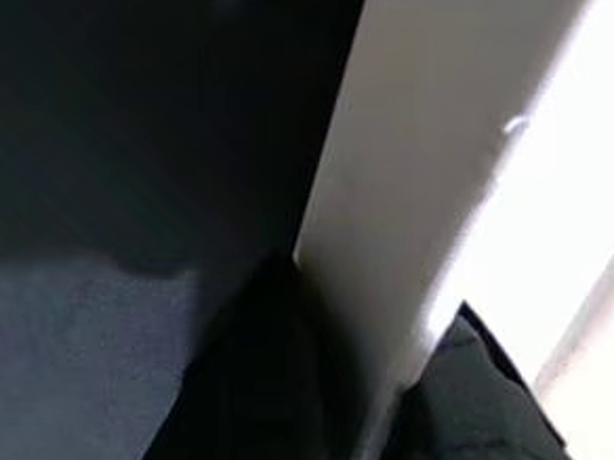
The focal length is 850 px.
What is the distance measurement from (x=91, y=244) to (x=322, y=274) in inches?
1.25

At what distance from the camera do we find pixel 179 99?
9.0 centimetres

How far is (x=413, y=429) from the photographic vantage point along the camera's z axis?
0.070m

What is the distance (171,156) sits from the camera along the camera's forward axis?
3.71 inches

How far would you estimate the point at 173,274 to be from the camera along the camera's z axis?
0.351 ft

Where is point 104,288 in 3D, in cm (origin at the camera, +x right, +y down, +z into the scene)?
(-2.6, 0.7, 10.6)

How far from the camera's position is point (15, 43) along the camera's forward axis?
0.081 m

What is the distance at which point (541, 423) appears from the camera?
0.071 m

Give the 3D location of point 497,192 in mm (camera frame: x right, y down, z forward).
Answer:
(13, -3, 61)

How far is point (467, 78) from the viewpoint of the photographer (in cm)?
6.3

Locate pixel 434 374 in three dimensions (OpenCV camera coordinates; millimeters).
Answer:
(10, 12, 72)

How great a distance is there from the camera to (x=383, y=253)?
0.239ft

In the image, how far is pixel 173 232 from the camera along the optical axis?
10.2cm
